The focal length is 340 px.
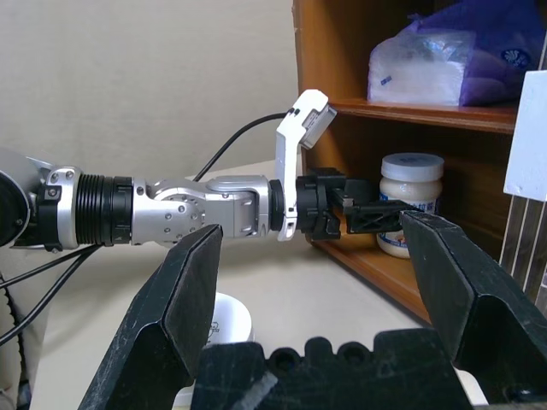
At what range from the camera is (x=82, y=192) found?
239 millimetres

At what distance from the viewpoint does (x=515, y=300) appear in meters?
0.064

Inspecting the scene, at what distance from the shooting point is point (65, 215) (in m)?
0.230

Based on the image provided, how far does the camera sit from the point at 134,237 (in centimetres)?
25.5

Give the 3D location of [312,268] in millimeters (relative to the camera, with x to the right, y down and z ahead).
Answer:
(45, 67, 346)

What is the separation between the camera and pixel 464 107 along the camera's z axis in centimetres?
23.0

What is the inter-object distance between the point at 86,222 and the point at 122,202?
2.8 cm

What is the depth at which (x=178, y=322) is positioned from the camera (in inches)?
2.81

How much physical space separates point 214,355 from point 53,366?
0.232 metres

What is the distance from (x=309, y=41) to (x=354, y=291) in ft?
0.774

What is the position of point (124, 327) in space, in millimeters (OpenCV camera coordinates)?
(-28, 24, 66)

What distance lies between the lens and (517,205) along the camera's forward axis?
0.606 feet

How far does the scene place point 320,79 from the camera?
32.7 centimetres

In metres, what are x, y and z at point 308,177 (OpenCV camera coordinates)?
(0.035, -0.023, 0.292)

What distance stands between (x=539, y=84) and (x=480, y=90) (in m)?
0.097

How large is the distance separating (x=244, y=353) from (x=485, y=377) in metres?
0.052

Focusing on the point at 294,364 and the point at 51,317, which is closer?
the point at 294,364

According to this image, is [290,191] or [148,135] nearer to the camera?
[290,191]

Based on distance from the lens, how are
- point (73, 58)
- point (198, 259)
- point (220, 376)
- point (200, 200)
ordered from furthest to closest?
point (73, 58) > point (200, 200) > point (198, 259) > point (220, 376)

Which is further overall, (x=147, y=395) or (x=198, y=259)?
(x=198, y=259)

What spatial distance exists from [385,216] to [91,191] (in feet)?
0.745

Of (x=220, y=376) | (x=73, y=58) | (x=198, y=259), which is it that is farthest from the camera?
(x=73, y=58)

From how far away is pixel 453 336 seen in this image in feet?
0.242
